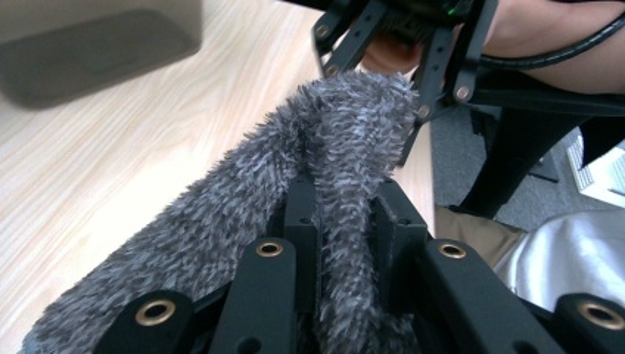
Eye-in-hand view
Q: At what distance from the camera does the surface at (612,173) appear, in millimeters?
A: 1258 mm
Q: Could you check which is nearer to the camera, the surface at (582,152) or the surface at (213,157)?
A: the surface at (213,157)
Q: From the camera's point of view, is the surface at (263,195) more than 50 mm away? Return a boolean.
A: true
